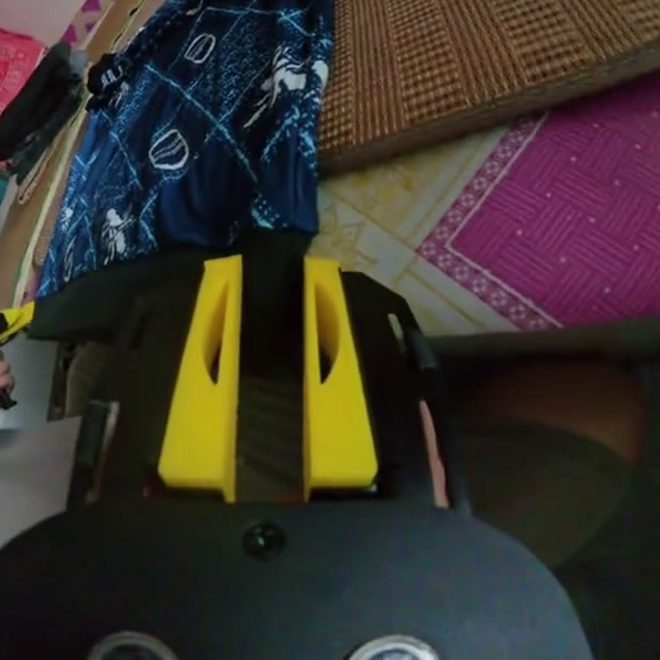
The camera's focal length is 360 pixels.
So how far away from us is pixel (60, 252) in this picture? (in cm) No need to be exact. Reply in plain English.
The camera sees pixel (60, 252) at a depth of 56 centimeters.
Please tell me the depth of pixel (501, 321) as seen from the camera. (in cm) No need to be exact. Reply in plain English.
The distance between the lens and pixel (501, 321) is 19 centimeters.
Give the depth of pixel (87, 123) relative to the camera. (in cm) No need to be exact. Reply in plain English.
The z-distance from the camera to pixel (87, 123) is 71 centimeters.
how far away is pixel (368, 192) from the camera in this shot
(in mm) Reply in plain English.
From the lens, pixel (368, 192) is about 242 millimeters away.
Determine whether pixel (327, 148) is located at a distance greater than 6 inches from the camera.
yes
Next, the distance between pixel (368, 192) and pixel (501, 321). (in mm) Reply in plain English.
The actual distance between pixel (368, 192) and pixel (501, 321) is close to 127 millimeters.
